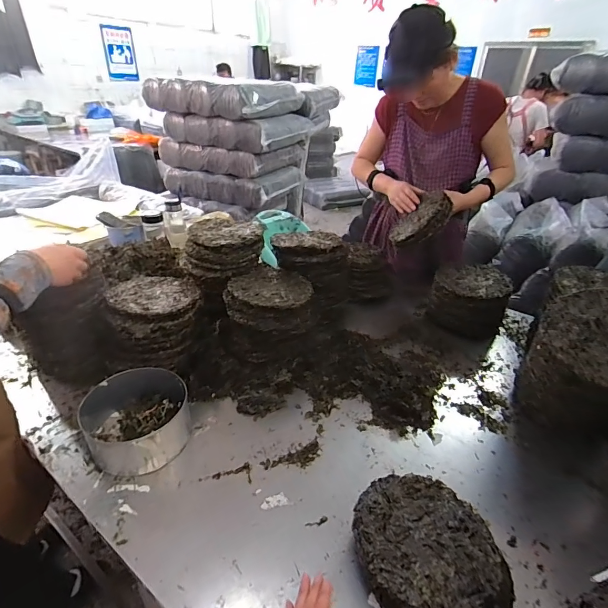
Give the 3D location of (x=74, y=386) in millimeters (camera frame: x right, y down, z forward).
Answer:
(-536, 193, 867)

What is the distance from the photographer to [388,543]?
1.751 feet

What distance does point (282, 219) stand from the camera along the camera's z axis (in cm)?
161.2

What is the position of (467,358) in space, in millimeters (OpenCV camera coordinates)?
(458, 153, 1040)

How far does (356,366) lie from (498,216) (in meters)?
1.843

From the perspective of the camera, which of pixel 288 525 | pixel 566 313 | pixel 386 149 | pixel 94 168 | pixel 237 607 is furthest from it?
pixel 94 168

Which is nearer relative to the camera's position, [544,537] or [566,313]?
[544,537]

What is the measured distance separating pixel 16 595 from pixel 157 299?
0.946 m

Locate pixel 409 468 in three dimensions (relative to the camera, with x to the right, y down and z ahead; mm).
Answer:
(206, 320, 722)

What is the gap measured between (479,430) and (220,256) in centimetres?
73.9

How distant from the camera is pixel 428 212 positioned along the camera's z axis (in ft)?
3.786

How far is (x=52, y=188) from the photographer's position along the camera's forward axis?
6.424 feet

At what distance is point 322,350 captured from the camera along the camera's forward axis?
1.007 m

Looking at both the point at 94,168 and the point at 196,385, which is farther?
the point at 94,168

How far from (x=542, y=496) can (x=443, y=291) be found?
1.884ft

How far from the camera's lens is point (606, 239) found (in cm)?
211.1

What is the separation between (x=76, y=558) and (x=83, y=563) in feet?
0.095

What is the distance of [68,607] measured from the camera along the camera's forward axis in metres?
1.080

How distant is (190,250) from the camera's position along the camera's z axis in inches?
38.08

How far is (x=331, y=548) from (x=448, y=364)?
0.597m

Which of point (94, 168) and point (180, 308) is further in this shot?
point (94, 168)

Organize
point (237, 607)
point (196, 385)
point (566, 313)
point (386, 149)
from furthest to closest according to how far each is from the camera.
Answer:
1. point (386, 149)
2. point (196, 385)
3. point (566, 313)
4. point (237, 607)

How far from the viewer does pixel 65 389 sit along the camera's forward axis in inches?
33.52
